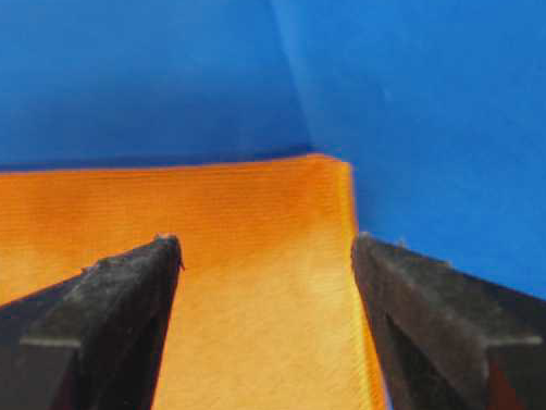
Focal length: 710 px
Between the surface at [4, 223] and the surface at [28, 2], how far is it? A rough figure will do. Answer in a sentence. As the crow flies, the surface at [28, 2] to the surface at [4, 223] is 0.09 meters.
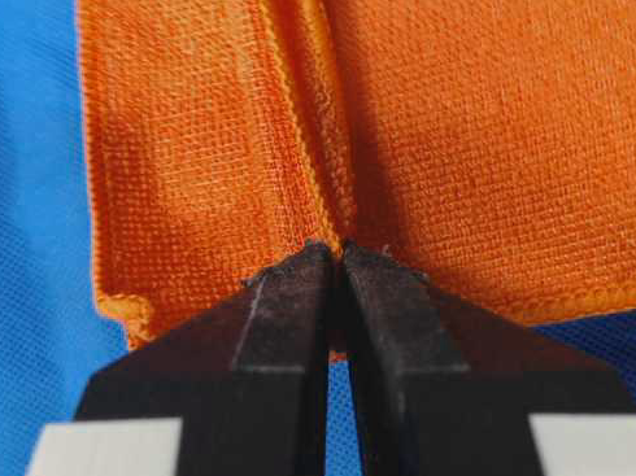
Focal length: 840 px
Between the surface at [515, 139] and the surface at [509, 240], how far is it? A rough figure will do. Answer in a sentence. As the crow flies, the surface at [509, 240] to the surface at [515, 139] is 0.02 meters.
